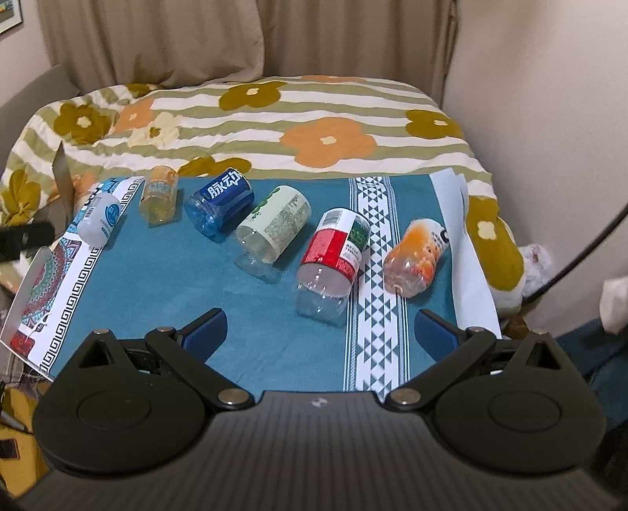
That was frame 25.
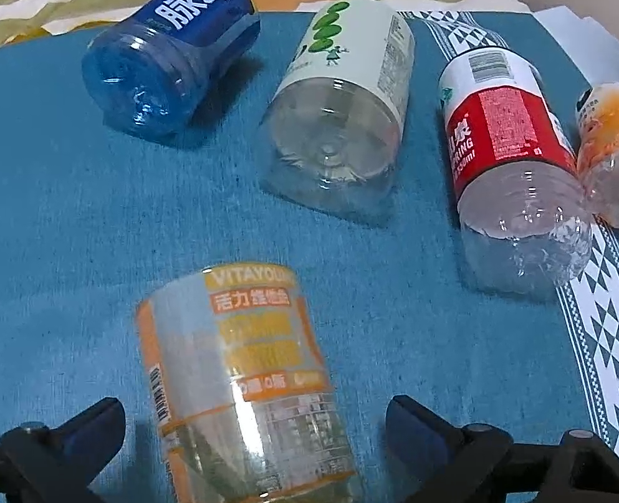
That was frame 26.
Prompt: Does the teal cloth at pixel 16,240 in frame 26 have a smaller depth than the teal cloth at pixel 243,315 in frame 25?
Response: yep

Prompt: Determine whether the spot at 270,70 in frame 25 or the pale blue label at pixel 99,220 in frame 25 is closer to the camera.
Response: pale blue label at pixel 99,220 in frame 25

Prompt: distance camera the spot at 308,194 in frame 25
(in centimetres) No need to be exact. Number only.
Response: 44

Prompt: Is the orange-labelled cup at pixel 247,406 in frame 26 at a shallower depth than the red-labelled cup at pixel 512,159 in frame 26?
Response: yep

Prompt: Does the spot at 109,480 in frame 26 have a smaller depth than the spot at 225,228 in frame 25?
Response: yep

